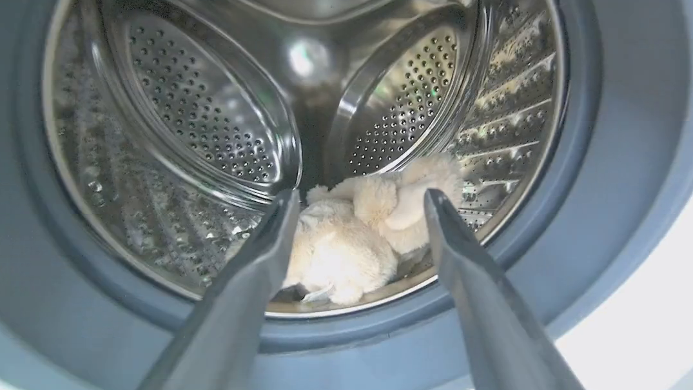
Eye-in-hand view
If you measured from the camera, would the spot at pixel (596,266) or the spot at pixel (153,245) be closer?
the spot at pixel (596,266)

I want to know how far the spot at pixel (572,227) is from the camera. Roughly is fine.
0.21 m

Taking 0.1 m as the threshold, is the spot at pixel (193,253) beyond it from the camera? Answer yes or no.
yes

